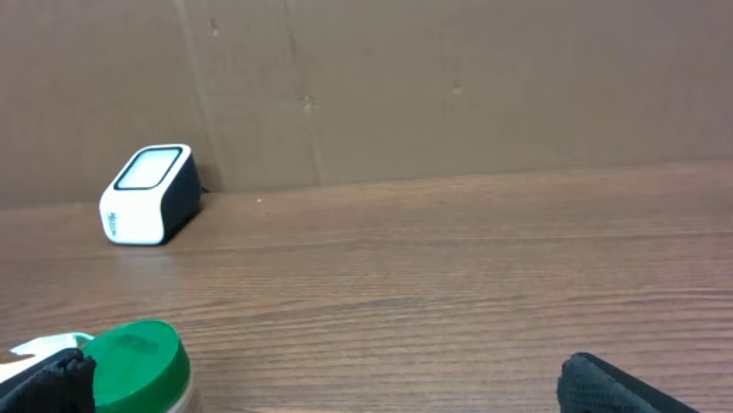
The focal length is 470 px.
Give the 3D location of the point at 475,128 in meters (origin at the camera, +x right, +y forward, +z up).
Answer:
(0.137, 0.603, 0.099)

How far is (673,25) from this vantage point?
526 mm

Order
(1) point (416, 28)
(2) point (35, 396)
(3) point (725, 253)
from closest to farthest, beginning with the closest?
(2) point (35, 396) → (3) point (725, 253) → (1) point (416, 28)

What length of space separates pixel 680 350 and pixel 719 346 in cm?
2.5

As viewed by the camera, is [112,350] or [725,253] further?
[725,253]

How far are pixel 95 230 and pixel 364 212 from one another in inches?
14.62

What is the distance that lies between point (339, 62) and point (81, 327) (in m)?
0.41

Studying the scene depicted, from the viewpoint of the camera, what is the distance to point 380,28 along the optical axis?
0.56 m

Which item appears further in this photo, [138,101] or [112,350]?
[138,101]

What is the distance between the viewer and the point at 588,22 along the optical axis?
53.3cm

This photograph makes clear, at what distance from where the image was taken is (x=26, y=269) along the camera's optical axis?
540 millimetres

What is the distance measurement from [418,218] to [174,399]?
0.35 m

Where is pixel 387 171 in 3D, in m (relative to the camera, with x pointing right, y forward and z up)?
(0.028, 0.644, 0.047)

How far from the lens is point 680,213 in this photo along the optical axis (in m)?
0.49

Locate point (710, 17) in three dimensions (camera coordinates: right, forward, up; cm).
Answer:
(37.0, 52.0, 20.3)

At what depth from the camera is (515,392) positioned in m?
0.31

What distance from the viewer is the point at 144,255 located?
0.54 m

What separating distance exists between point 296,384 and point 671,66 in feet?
1.75

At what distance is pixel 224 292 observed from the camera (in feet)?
1.48

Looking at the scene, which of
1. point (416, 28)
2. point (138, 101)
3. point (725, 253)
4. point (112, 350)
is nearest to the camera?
point (112, 350)

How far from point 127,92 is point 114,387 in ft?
1.70

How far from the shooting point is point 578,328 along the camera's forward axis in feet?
1.18

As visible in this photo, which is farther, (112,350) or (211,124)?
(211,124)
